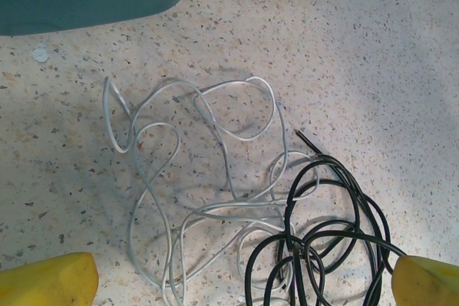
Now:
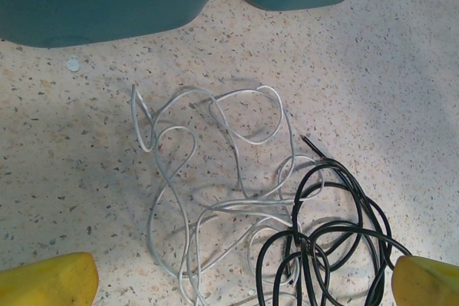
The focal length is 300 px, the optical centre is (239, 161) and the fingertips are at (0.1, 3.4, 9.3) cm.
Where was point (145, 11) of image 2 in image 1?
out of view
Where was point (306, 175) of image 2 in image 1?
[300, 172]
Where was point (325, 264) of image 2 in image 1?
[319, 267]
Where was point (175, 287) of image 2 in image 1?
[158, 296]
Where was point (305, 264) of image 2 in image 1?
[297, 269]
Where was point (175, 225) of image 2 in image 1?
[158, 229]
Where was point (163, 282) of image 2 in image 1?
[145, 292]
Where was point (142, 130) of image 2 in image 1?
[120, 127]
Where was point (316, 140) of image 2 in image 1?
[311, 135]
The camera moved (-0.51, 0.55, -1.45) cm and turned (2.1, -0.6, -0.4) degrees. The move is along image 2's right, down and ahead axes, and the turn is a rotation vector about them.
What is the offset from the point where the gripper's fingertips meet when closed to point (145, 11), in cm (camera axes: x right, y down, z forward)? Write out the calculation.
In image 1: out of view, so can't triangulate
Estimated depth: about 15.2 cm
Right of the camera = (x - centre x) * depth / focal length = (145 - 239) * 15.2 / 300 = -4.8 cm
Down from the camera = (y - centre y) * depth / focal length = (11 - 161) * 15.2 / 300 = -7.6 cm
Offset = (right, down, depth) - fingertips = (-4.8, -7.6, 15.2) - (0.1, 3.4, 9.3) = (-4.9, -11.0, 5.9) cm
Between the fingers? no
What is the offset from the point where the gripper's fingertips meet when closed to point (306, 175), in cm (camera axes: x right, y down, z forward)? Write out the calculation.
In image 1: (300, 172)
Lens distortion: small
Without the rotation = (300, 172) rotated by (-2.1, 0.6, 0.4) degrees = (303, 184)
Parallax in y = 184 - 175 = 9 px, too small to triangulate
Estimated depth: about 21.5 cm
Right of the camera = (x - centre x) * depth / focal length = (306 - 239) * 21.5 / 300 = 4.8 cm
Down from the camera = (y - centre y) * depth / focal length = (175 - 161) * 21.5 / 300 = 1.0 cm
Offset = (right, down, depth) - fingertips = (4.8, 1.0, 21.5) - (0.1, 3.4, 9.3) = (4.7, -2.4, 12.2) cm
Between the fingers? no
